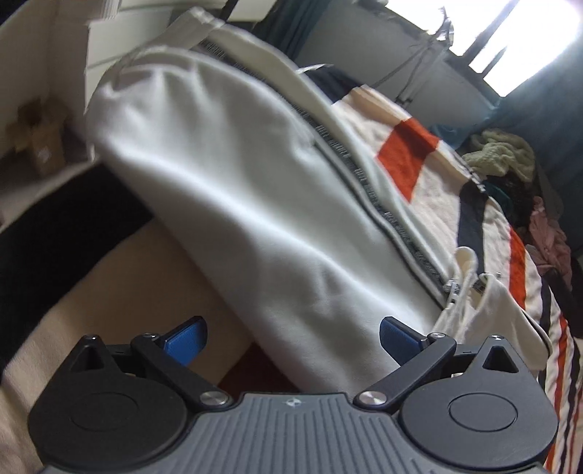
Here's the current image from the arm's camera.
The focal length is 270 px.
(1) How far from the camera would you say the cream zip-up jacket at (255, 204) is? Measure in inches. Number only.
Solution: 8.5
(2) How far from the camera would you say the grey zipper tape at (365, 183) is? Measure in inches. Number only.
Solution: 11.1
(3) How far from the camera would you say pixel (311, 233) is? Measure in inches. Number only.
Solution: 9.5
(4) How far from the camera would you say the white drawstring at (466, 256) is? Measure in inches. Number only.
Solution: 12.4
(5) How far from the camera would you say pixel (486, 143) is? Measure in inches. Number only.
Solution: 48.0
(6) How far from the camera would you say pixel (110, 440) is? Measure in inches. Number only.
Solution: 1.5
